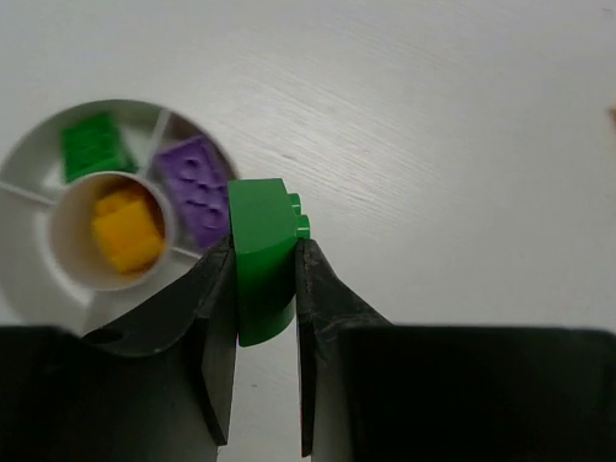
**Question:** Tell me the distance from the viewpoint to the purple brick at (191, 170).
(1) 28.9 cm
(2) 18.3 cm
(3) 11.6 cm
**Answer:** 1

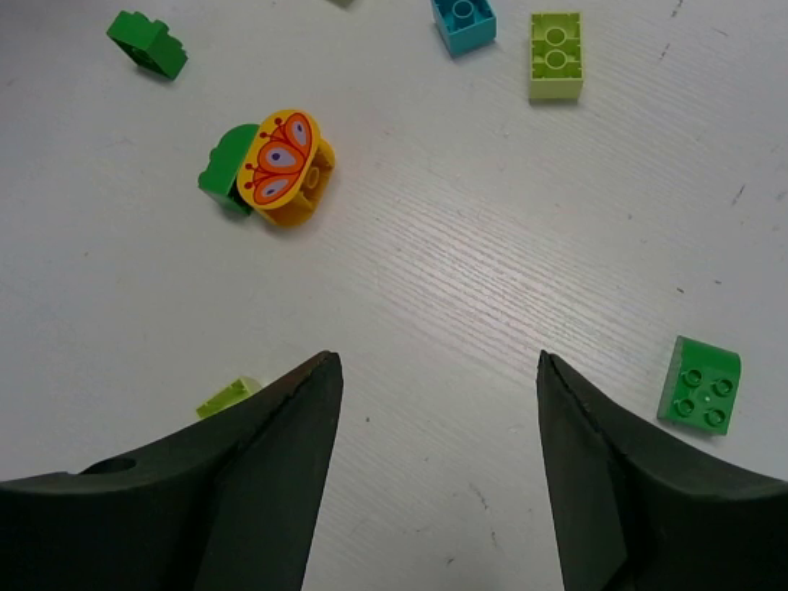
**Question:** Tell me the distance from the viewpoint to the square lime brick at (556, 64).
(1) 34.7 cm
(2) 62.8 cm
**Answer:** 1

